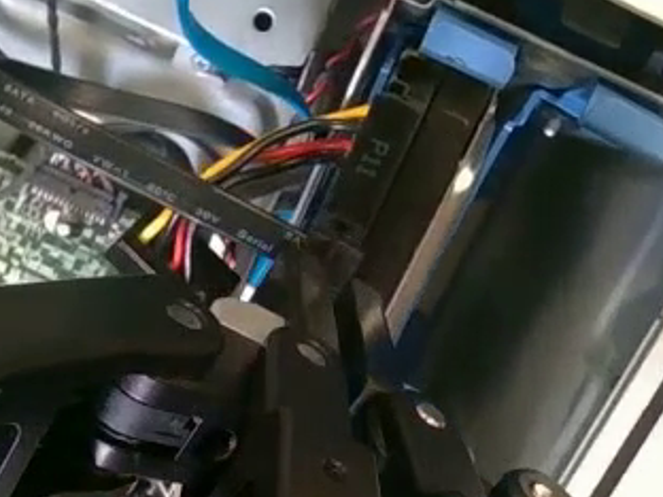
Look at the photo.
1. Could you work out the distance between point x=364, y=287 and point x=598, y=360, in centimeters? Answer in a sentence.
In the real scene, point x=364, y=287 and point x=598, y=360 are separated by 6.5 cm, point to point.
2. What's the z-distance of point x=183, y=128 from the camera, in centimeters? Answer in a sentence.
From the lens, point x=183, y=128 is about 28.6 cm away.
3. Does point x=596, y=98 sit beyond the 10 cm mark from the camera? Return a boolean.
True
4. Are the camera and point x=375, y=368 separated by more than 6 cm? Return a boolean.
True
